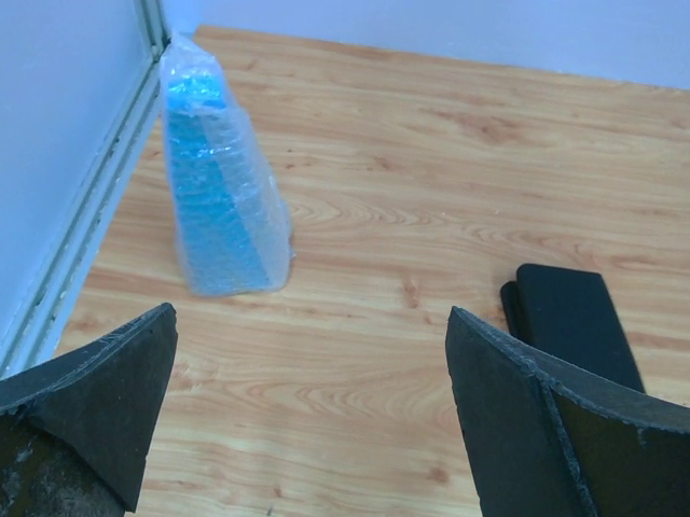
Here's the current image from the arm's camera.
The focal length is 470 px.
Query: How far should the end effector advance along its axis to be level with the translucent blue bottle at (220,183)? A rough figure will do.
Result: ~0.18 m
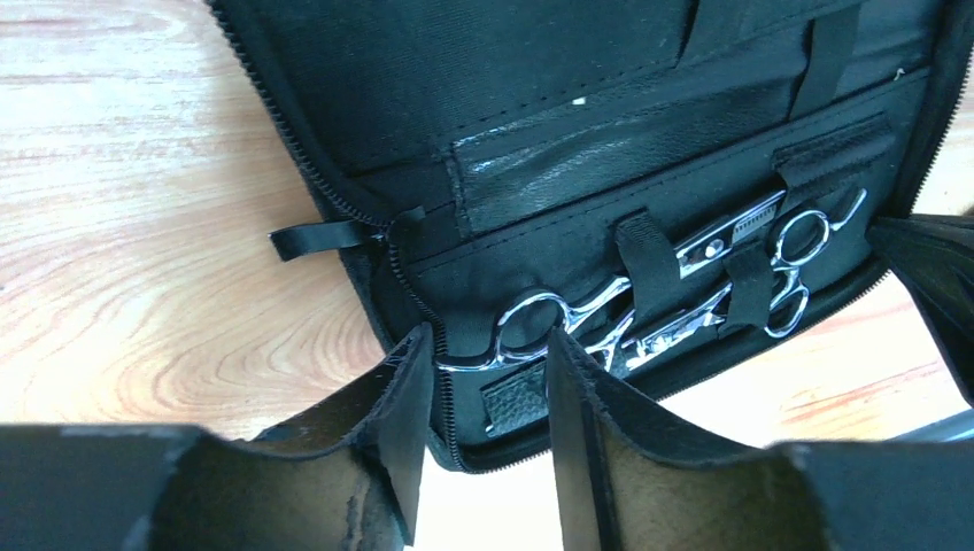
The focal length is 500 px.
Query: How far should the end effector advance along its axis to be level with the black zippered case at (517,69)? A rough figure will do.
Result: ~0.04 m
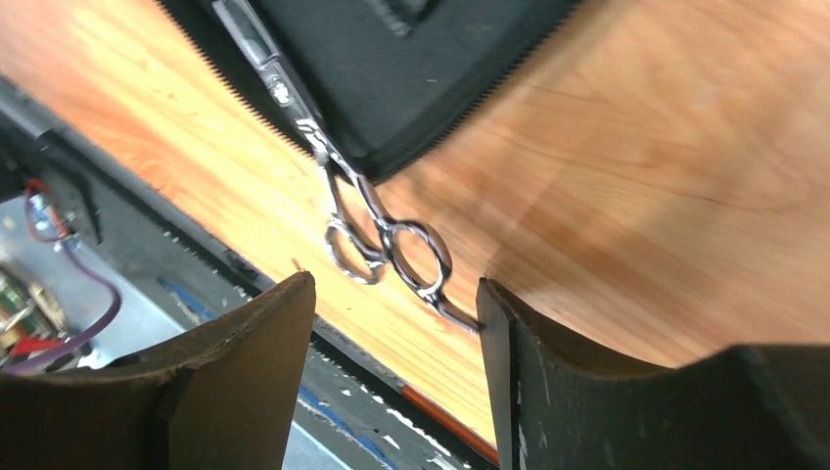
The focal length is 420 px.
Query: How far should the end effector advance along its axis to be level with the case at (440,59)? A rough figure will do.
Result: ~0.02 m
